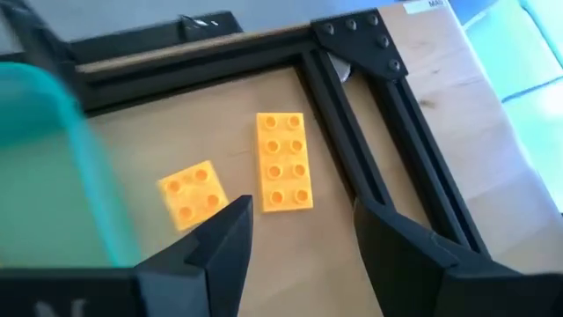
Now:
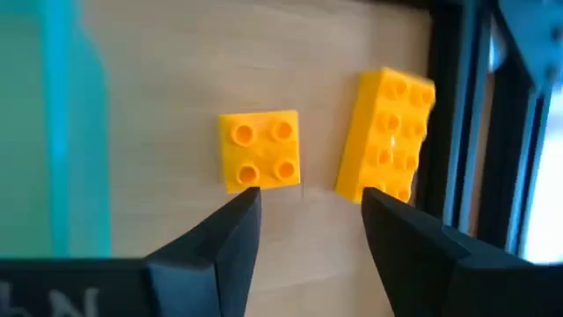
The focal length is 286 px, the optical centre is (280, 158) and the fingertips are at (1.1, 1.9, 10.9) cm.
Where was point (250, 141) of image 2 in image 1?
[180, 190]
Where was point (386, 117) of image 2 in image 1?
[267, 144]
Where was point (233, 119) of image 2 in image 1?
[165, 180]
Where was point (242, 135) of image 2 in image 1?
[173, 187]
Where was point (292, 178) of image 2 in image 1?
[219, 204]
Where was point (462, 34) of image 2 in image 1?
[310, 70]
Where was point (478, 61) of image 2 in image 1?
[331, 79]
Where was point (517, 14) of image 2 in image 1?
[341, 42]
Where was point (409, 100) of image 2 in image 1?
[282, 127]
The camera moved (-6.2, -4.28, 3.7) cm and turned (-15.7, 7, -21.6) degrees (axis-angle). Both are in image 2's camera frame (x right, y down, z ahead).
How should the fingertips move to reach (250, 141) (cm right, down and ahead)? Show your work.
Match in image 1: (180, 190)
Lens distortion: small
With the camera's turn undone = (180, 190) rotated by (15.7, -7, 21.6) degrees = (146, 63)
Shift in x = 146 - 250 = -104 px
Pixels from centre = 146 - 280 = -134 px
Depth = (focal length * move right - pixels from centre * move ahead) / shift = (286 * (-6.2) - (-134) * 3.7) / (-104) = (-1773.2 - (-495.8)) / (-104) = -1277.4 / (-104) = 12.3 cm
Right of the camera = (x - centre x) * depth / focal length = (250 - 280) * 12.3 / 286 = -1.3 cm
Down from the camera = (y - centre y) * depth / focal length = (141 - 158) * 12.3 / 286 = -0.7 cm
From the fingertips = (right, down, depth) - fingertips = (-1.3, -0.7, 12.3) - (1.1, 1.9, 10.9) = (-2.4, -2.6, 1.4) cm
Between the fingers? no
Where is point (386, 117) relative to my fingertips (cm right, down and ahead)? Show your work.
Match in image 1: (267, 144)
Lens distortion: small
With the camera's turn undone = (267, 144) rotated by (15.7, -7, 21.6) degrees = (252, 52)
Shift in x = 252 - 386 = -134 px
Pixels from centre = 252 - 280 = -28 px
Depth = (focal length * move right - pixels from centre * move ahead) / shift = (286 * (-6.2) - (-28) * 3.7) / (-134) = (-1773.2 - (-103.6)) / (-134) = -1669.6 / (-134) = 12.5 cm
Right of the camera = (x - centre x) * depth / focal length = (386 - 280) * 12.5 / 286 = 4.6 cm
Down from the camera = (y - centre y) * depth / focal length = (117 - 158) * 12.5 / 286 = -1.8 cm
From the fingertips = (right, down, depth) - fingertips = (4.6, -1.8, 12.5) - (1.1, 1.9, 10.9) = (3.5, -3.7, 1.6) cm
Between the fingers? no
